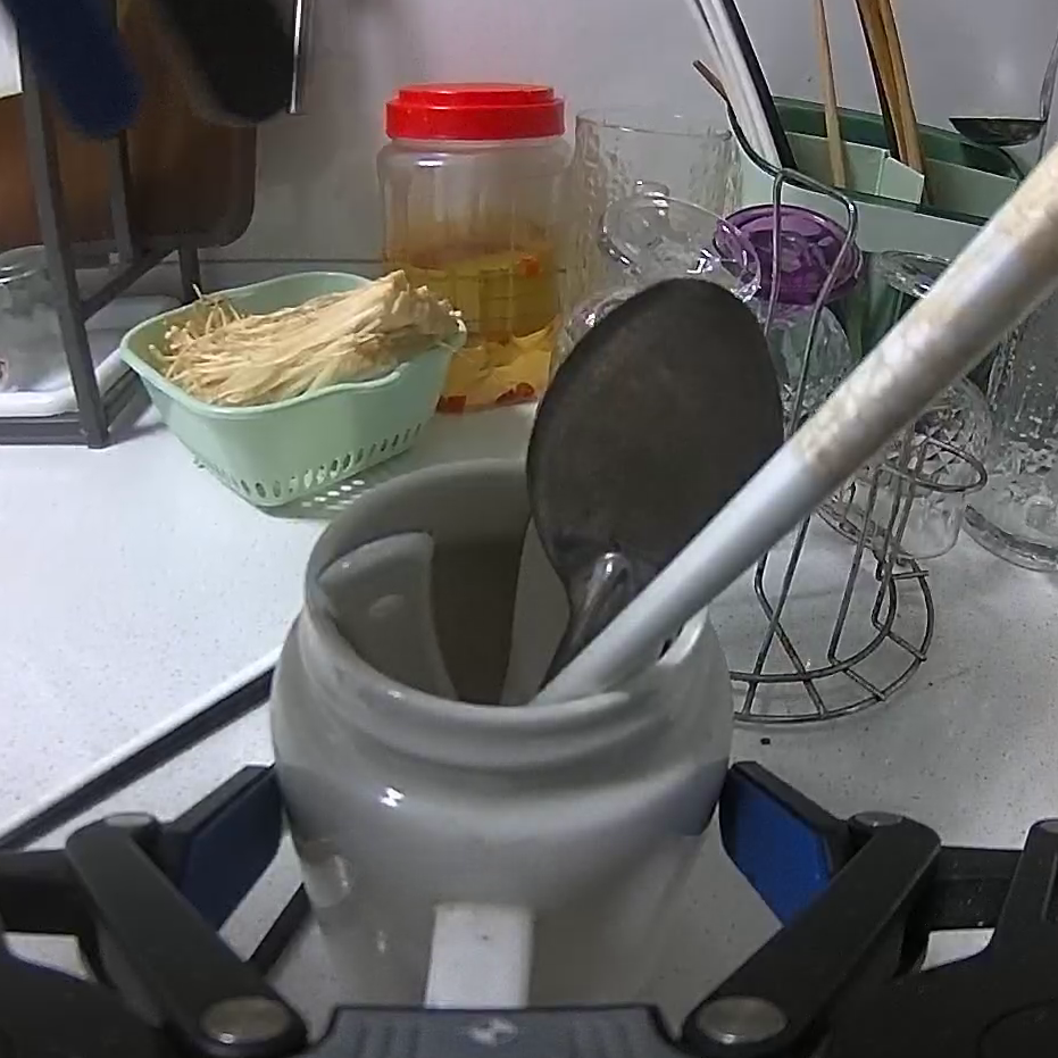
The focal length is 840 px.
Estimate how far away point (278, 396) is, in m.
0.344
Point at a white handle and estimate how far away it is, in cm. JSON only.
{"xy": [480, 967], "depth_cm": 10.3}
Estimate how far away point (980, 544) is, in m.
0.355
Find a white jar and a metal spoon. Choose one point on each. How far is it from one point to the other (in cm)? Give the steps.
White jar: at (568, 818), depth ≈ 10.7 cm
Metal spoon: at (663, 414), depth ≈ 10.5 cm
Offset across the image ≈ 5.4 cm
Depth offset = 10.7 − 10.5 = 0.2 cm
Straight-line distance = √(offset across the image² + depth offset²) = √(5.4² + 0.2²) = 5.4 cm
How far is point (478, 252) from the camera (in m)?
0.395
